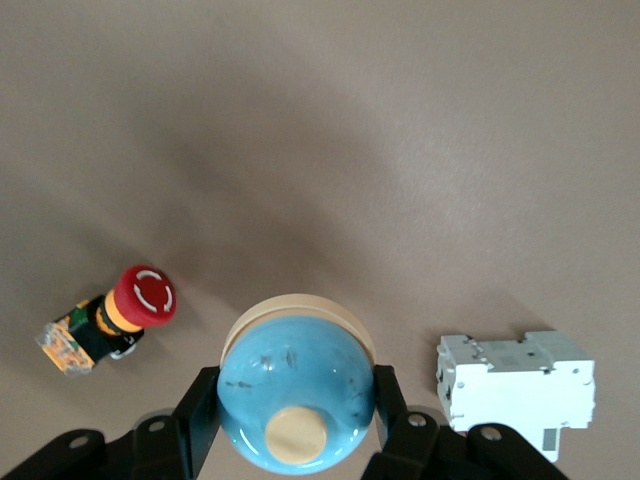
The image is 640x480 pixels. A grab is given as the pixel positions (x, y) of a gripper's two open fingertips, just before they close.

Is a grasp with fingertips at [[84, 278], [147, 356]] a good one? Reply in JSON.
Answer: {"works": true}

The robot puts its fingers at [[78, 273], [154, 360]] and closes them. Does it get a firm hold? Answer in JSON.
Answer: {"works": true}

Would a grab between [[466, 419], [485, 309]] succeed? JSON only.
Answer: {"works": true}

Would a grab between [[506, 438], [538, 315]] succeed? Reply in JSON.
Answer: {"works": true}

